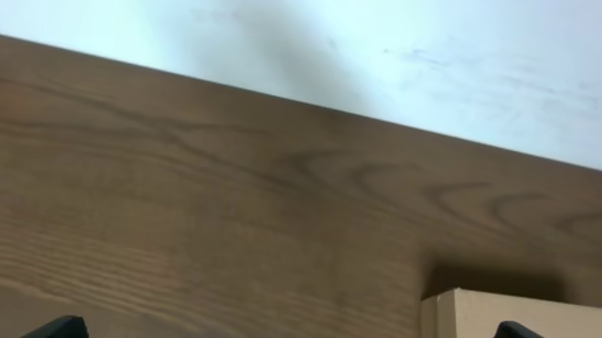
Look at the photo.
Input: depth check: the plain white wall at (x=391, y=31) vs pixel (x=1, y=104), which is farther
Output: That would be pixel (x=1, y=104).
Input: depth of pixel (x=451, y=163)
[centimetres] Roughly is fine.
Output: 66 cm.
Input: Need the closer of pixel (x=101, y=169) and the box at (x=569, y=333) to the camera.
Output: Looks like the box at (x=569, y=333).
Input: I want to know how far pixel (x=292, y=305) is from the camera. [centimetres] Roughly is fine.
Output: 54 cm from the camera.
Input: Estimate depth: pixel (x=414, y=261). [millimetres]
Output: 582 mm.
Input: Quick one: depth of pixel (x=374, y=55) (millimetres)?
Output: That's 556 mm.
